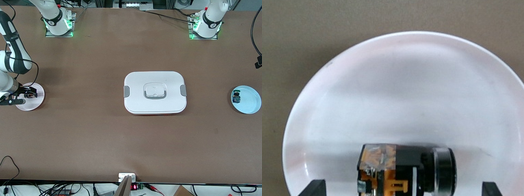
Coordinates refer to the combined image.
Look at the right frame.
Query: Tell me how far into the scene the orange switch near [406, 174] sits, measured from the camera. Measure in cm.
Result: 17.6 cm
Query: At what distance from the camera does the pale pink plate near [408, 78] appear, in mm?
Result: 189 mm
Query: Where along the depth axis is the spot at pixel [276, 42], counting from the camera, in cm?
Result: 19.0 cm
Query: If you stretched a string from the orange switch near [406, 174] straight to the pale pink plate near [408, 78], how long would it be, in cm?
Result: 6.6 cm
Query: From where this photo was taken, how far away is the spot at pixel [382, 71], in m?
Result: 0.187 m
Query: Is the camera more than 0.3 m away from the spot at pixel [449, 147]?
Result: No
